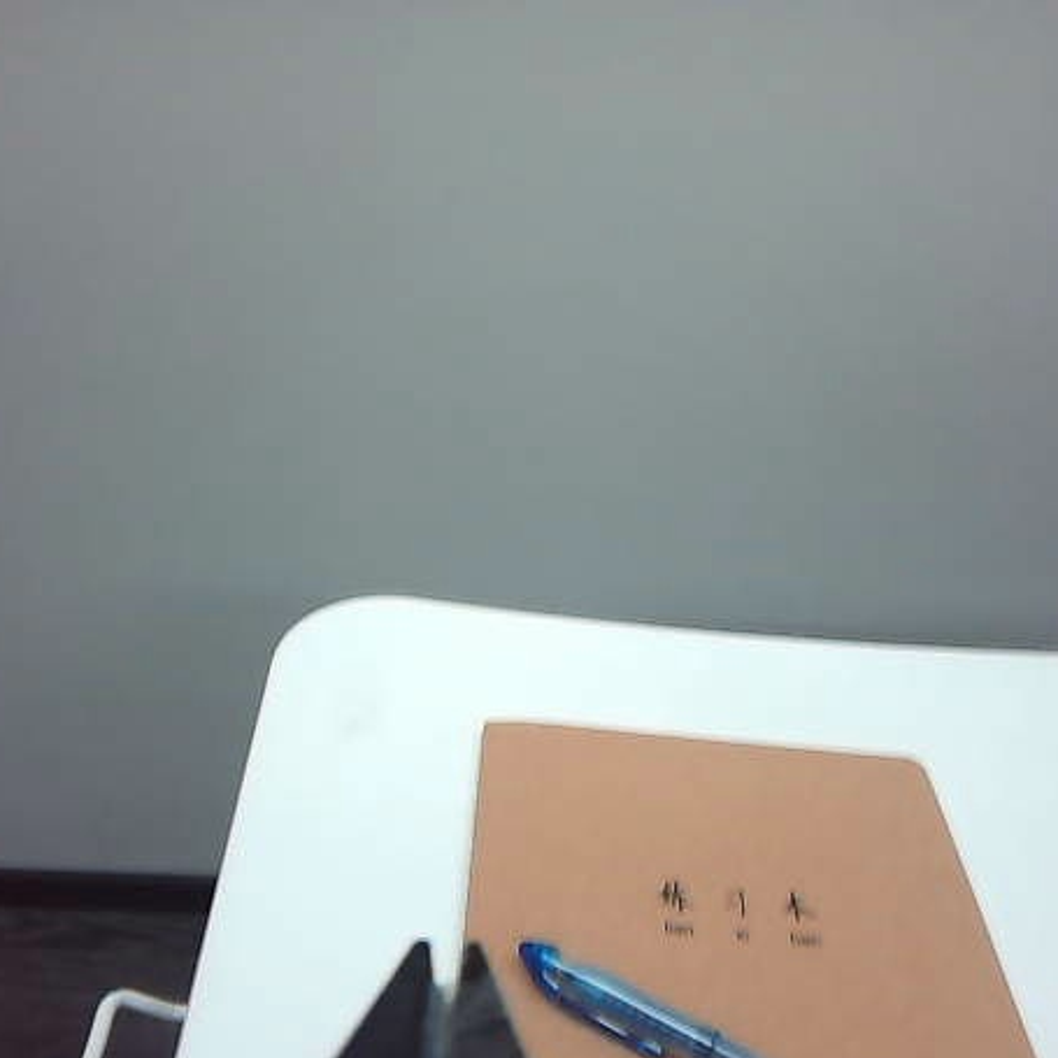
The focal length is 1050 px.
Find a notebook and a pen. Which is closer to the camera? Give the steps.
Notebook: at (782, 894), depth ≈ 36.8 cm
Pen: at (635, 1021), depth ≈ 31.5 cm
Compare the depths: 31.5 < 36.8
Answer: pen
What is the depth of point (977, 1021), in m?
0.335
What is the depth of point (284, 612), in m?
0.917
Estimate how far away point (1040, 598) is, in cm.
92.0
